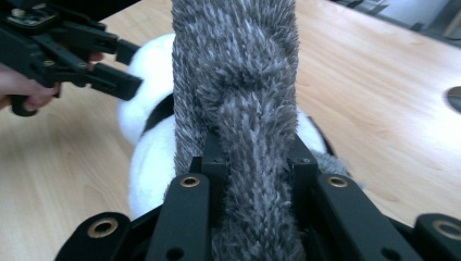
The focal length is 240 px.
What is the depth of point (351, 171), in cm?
24.0
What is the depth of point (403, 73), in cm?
30.4
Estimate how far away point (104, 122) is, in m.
0.315
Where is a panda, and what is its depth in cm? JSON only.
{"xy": [149, 158], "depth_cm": 14.7}
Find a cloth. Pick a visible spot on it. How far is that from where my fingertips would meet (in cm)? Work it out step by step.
Where the fingertips would meet: pixel (248, 144), depth ≈ 11.2 cm
Cloth: pixel (239, 70), depth ≈ 8.1 cm
Forward = object depth - fingertip depth = 8.1 - 11.2 = -3.1 cm
Right of the fingertips ≈ -0.6 cm
Down from the fingertips ≈ -2.7 cm
Total distance = sqrt(forward^2 + right^2 + down^2) = sqrt((-3.1)^2 + (-0.6)^2 + (-2.7)^2) = 4.2 cm
